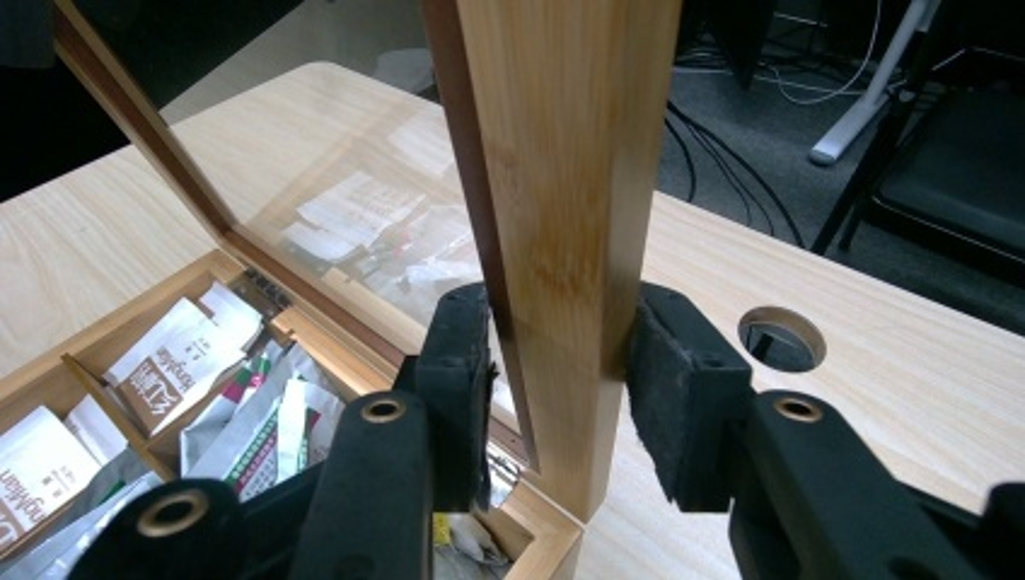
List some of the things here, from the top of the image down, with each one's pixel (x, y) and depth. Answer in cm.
1. black office chair: [958, 172], 74.8 cm
2. tea bag packet: [85, 421], 23.4 cm
3. tea bag packet: [44, 465], 21.8 cm

